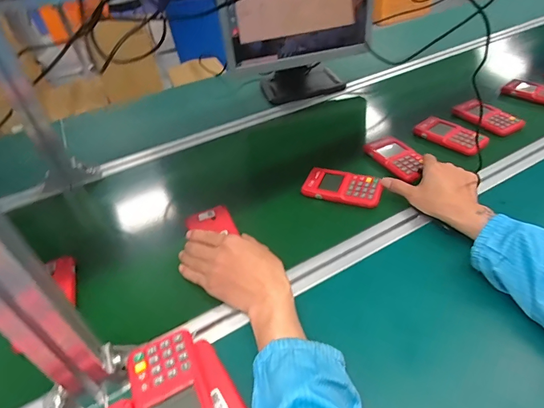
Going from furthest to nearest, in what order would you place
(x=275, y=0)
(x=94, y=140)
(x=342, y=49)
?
(x=94, y=140) > (x=342, y=49) > (x=275, y=0)

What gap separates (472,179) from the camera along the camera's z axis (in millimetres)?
541

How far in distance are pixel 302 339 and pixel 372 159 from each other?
406 mm

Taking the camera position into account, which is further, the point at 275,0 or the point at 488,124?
the point at 275,0

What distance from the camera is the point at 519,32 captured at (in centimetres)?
104.3

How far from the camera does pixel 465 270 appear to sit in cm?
48.8

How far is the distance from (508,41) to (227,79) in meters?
0.839

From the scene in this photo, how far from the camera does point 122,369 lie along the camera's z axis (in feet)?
1.414

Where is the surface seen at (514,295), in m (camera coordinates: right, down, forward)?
(0.286, 0.107, 0.432)

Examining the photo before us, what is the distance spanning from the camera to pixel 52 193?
0.707m

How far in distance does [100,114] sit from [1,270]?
36.56 inches

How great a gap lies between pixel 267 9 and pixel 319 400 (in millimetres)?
834

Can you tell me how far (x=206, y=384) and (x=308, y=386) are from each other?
0.120 metres

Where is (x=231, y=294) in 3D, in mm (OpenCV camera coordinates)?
(-49, 111, 473)

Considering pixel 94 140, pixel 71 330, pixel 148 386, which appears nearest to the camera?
pixel 71 330

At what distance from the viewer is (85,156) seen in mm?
1112

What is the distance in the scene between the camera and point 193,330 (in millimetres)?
482

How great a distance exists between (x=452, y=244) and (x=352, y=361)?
219 millimetres

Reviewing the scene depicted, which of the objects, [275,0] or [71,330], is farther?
[275,0]

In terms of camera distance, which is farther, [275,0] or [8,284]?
[275,0]

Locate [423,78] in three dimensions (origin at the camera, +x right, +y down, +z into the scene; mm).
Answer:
(406, -335, 949)

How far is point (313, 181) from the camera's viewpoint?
646 millimetres

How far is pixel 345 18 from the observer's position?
3.071 feet
